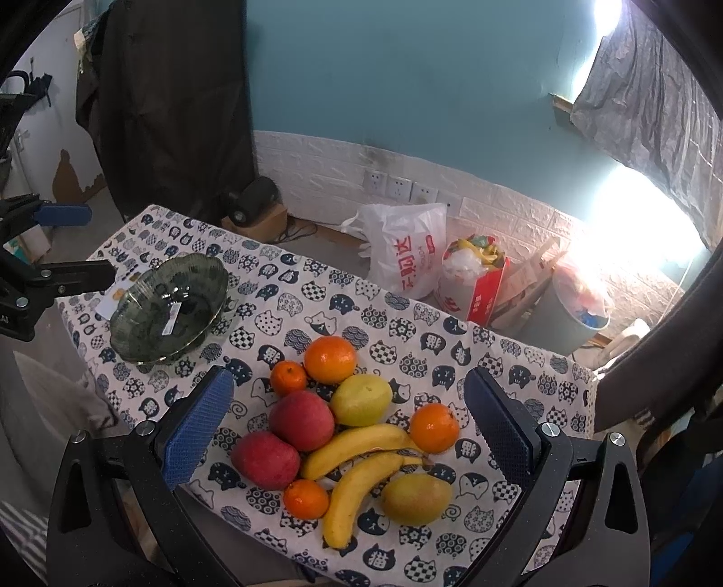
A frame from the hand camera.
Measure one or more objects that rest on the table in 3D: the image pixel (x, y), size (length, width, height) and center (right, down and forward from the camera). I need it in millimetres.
orange fruit: [434, 427], [61, 49, 50], [86, 169, 306] mm
orange fruit: [329, 360], [61, 56, 44], [-41, 90, 352] mm

